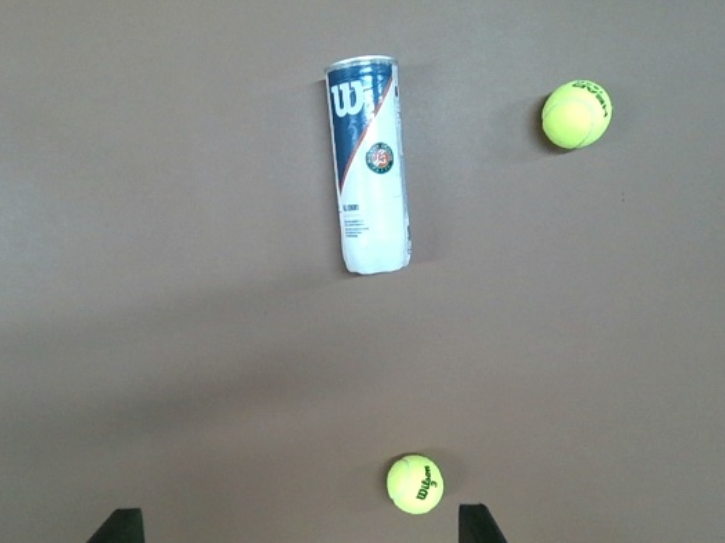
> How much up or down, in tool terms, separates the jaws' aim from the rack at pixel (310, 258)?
I'd need a view that shows the rack, and this one doesn't.
